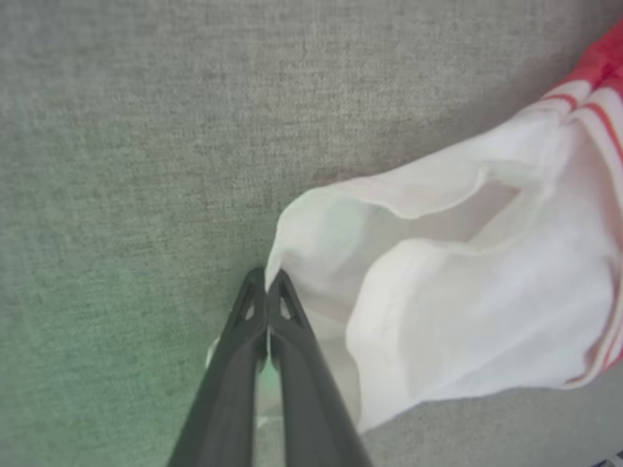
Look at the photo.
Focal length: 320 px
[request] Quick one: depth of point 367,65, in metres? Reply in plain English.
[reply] From where the picture was taken, point 367,65 is about 0.093 m away.
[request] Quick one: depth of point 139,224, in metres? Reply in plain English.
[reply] From where the picture was taken, point 139,224 is about 0.082 m away.
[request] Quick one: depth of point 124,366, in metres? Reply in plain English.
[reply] From where the picture was taken, point 124,366 is about 0.091 m away.
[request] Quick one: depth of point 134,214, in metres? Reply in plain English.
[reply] From where the picture was taken, point 134,214 is about 0.081 m away.
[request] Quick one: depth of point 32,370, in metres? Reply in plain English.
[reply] From where the picture was taken, point 32,370 is about 0.082 m away.
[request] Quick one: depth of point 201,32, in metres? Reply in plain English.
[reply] From where the picture was taken, point 201,32 is about 0.078 m away.
